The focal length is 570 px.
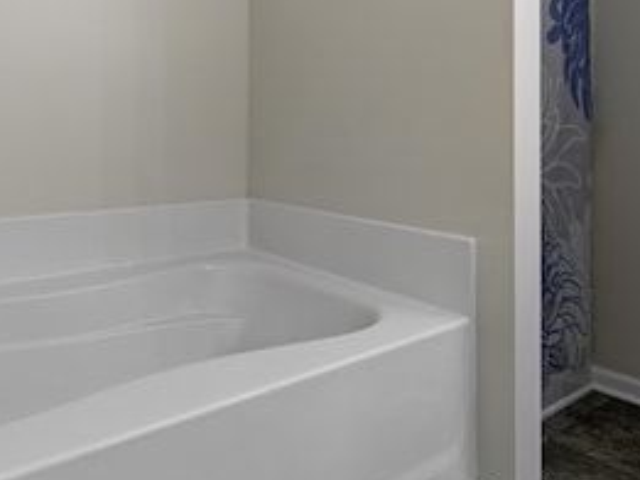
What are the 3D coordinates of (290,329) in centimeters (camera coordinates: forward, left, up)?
(185, 11, -26)

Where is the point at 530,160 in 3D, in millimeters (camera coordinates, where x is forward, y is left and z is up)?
(1471, -519, 217)

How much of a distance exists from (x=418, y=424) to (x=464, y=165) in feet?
2.13

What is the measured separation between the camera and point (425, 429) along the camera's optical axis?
1.46 m

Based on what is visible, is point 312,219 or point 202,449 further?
point 312,219

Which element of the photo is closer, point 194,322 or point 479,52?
point 479,52

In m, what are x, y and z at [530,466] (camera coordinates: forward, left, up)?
(1.60, -0.51, -0.54)

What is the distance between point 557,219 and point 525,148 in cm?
77

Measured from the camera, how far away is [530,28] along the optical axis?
1.40 metres

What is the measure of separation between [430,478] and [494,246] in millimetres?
577

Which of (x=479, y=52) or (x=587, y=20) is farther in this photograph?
(x=587, y=20)

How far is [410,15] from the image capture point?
1.57m

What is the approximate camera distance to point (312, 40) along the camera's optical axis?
1.89m

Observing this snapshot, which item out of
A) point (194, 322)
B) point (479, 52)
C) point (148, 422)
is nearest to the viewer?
point (148, 422)

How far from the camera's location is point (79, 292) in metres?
1.68

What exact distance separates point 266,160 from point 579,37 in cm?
126

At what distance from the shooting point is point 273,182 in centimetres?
213

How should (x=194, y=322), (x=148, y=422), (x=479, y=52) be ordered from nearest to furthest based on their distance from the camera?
(x=148, y=422) → (x=479, y=52) → (x=194, y=322)

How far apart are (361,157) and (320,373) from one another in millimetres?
803

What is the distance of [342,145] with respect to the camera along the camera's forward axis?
6.05ft

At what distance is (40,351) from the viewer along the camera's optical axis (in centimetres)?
160

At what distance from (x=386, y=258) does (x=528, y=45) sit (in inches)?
27.9

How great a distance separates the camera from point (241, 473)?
42.8 inches
